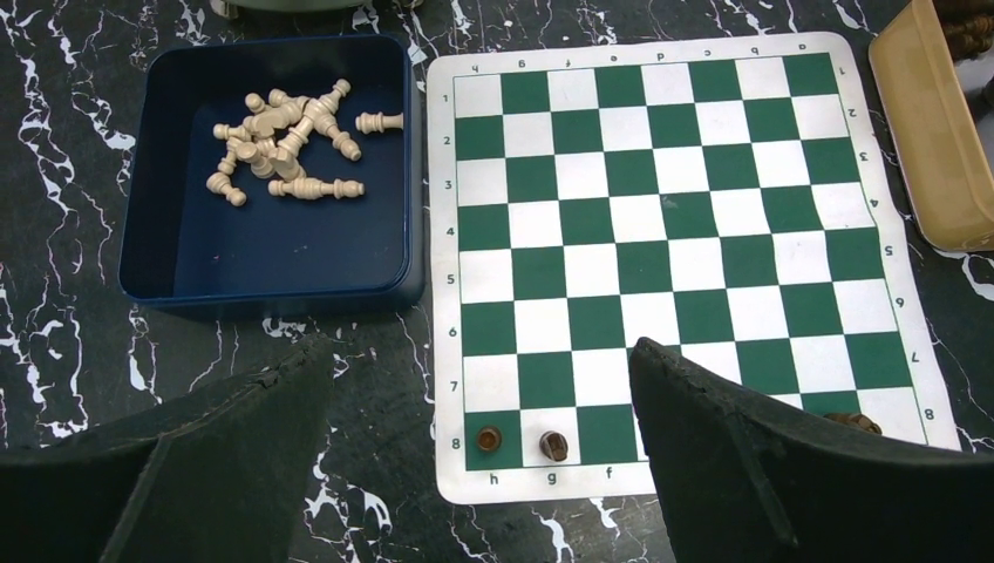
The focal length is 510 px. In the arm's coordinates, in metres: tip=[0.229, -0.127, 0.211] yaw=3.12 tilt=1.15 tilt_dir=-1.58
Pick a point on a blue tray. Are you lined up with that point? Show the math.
Blue tray: pixel (287, 257)
Where the gripper would land, going straight down: (490, 391)
Error right in the image ≈ -0.148 m
Error up in the image ≈ 0.095 m
Image right, in the arm's axes = (cos(yaw), sin(yaw)) = (cos(3.12), sin(3.12)) = (-1.000, 0.022)
Image up, in the arm's axes = (-sin(yaw), cos(yaw)) = (-0.022, -1.000)
Move = error right × image right + error up × image up = -0.148 × (-1.000, 0.022) + 0.095 × (-0.022, -1.000) = (0.146, -0.098) m
Goal = tip + move = (0.229, -0.127) + (0.146, -0.098) = (0.375, -0.225) m
Length of the move = √(0.146² + (-0.098)²) = 0.176 m
Lined up (within 0.02 m)? 0.176 ≥ 0.02, so no
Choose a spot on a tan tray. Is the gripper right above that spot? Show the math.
Tan tray: pixel (937, 140)
Where the gripper would land, going straight down: (490, 391)
Error right in the image ≈ 0.301 m
Error up in the image ≈ 0.163 m
Image right, in the arm's axes = (cos(yaw), sin(yaw)) = (cos(3.12), sin(3.12)) = (-1.000, 0.022)
Image up, in the arm's axes = (-sin(yaw), cos(yaw)) = (-0.022, -1.000)
Move = error right × image right + error up × image up = 0.301 × (-1.000, 0.022) + 0.163 × (-0.022, -1.000) = (-0.305, -0.156) m
Goal = tip + move = (0.229, -0.127) + (-0.305, -0.156) = (-0.076, -0.283) m
Length of the move = √((-0.305)² + (-0.156)²) = 0.343 m
Lined up (within 0.02 m)? 0.343 ≥ 0.02, so no
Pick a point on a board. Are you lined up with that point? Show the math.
Board: pixel (664, 210)
Where the gripper would land, going straight down: (490, 391)
Error right in the image ≈ 0.124 m
Error up in the image ≈ 0.128 m
Image right, in the arm's axes = (cos(yaw), sin(yaw)) = (cos(3.12), sin(3.12)) = (-1.000, 0.022)
Image up, in the arm's axes = (-sin(yaw), cos(yaw)) = (-0.022, -1.000)
Move = error right × image right + error up × image up = 0.124 × (-1.000, 0.022) + 0.128 × (-0.022, -1.000) = (-0.127, -0.125) m
Goal = tip + move = (0.229, -0.127) + (-0.127, -0.125) = (0.102, -0.252) m
Length of the move = √((-0.127)² + (-0.125)²) = 0.178 m
Lined up (within 0.02 m)? 0.178 ≥ 0.02, so no
